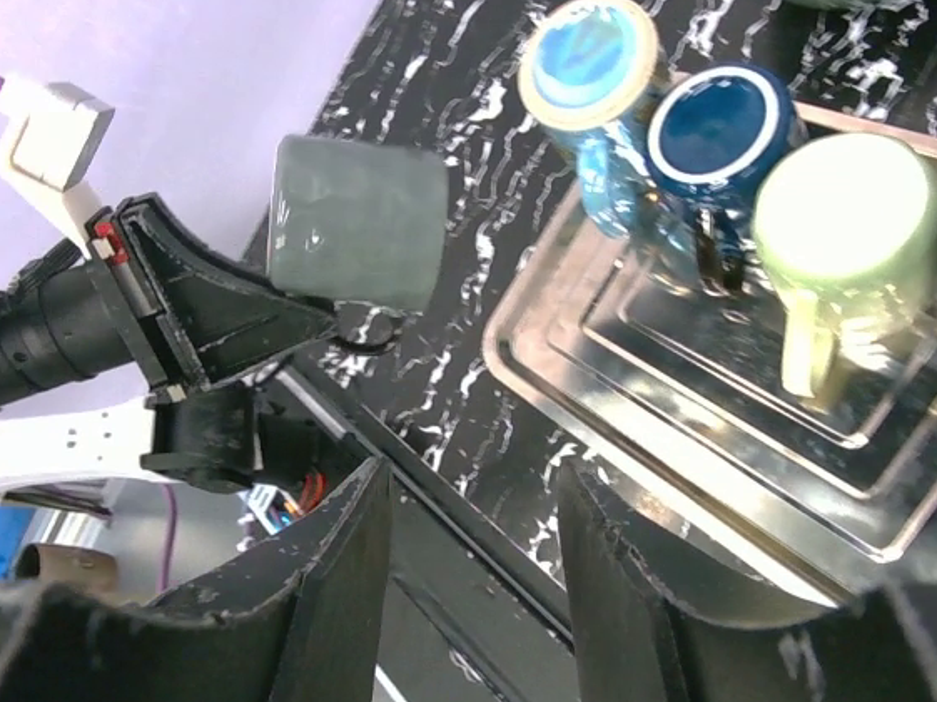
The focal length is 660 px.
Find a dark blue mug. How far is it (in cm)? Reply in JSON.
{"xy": [727, 124], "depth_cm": 35.7}
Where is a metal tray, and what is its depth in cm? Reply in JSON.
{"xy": [855, 488], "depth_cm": 35.7}
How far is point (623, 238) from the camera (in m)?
0.462
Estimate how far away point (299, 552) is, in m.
0.090
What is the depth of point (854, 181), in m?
0.307
